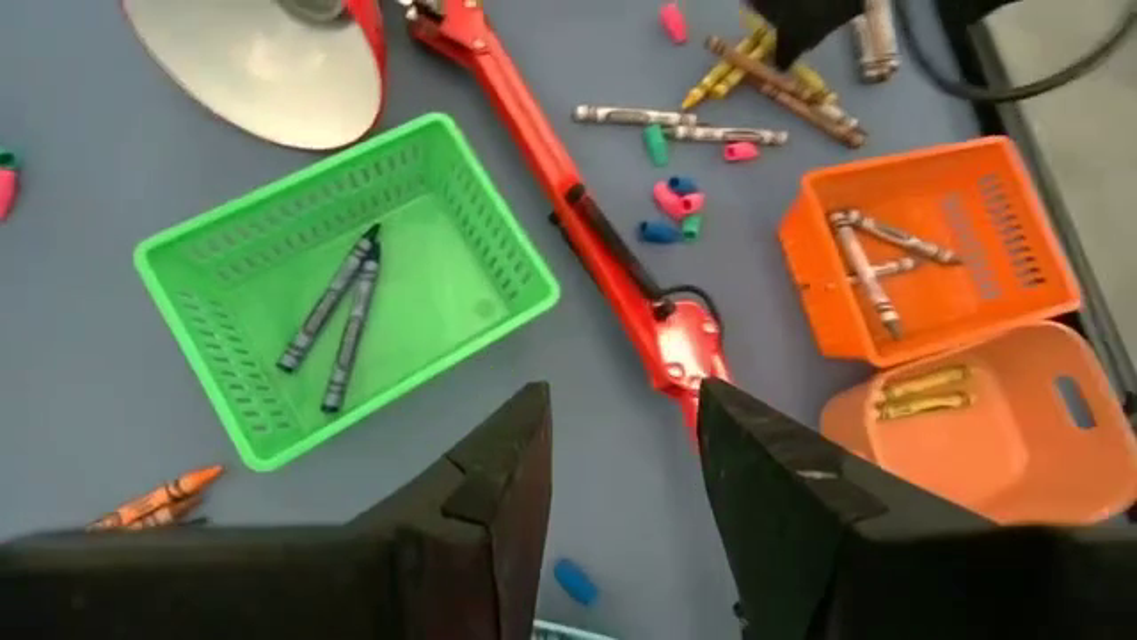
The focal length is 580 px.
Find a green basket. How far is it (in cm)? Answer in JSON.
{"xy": [482, 198], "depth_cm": 28.4}
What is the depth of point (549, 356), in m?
0.323
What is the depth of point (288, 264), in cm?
30.4
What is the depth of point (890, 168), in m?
0.336
